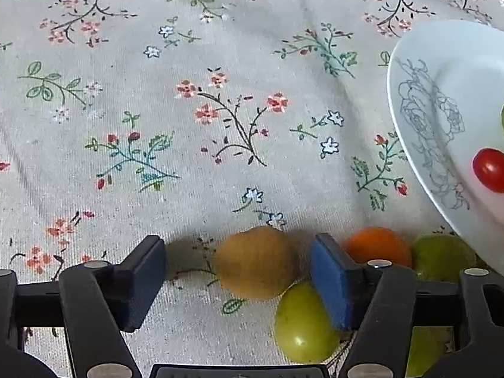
<question>How wide is the brown fruit @ (255, 262) from the gripper's point of view?
1. 1.9 centimetres 2. 2.9 centimetres 3. 1.2 centimetres</question>
<answer>2</answer>
<question>Tell me the distance from the camera to the brown fruit @ (255, 262).
1. 15.1 centimetres 2. 30.0 centimetres</question>
<answer>1</answer>
<question>How far off is the white plate @ (453, 74) from whoever took this picture?
1. 25.5 centimetres 2. 50.2 centimetres</question>
<answer>1</answer>
